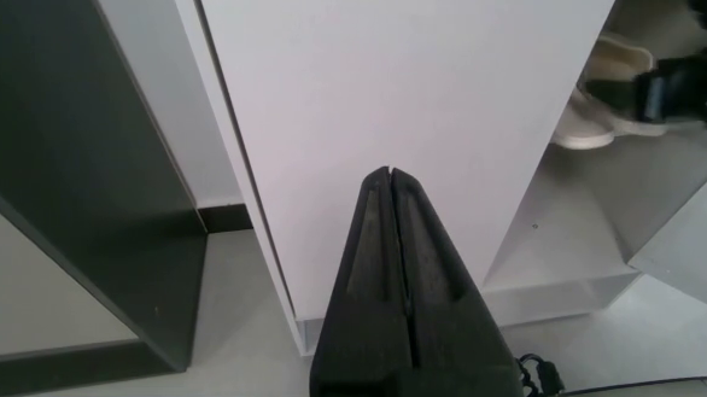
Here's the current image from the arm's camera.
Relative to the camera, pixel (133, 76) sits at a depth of 22 in.
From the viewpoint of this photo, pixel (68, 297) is 17 in away.
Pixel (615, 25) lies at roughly 23 in from the camera.
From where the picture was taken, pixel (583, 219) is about 25 in away.
